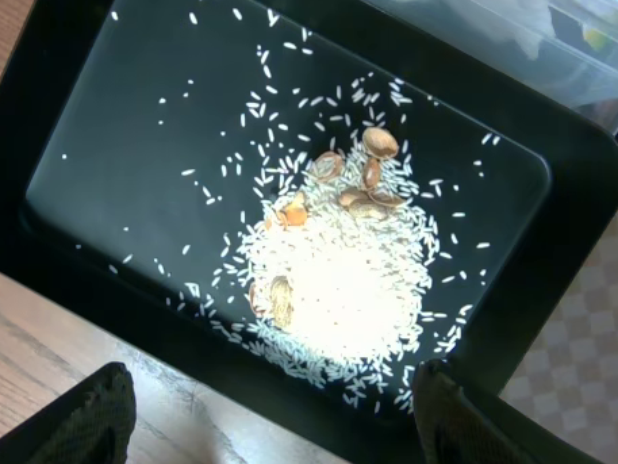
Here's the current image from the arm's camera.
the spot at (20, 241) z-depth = 227 mm
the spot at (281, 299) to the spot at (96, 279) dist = 103 mm
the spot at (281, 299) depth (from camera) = 233 mm
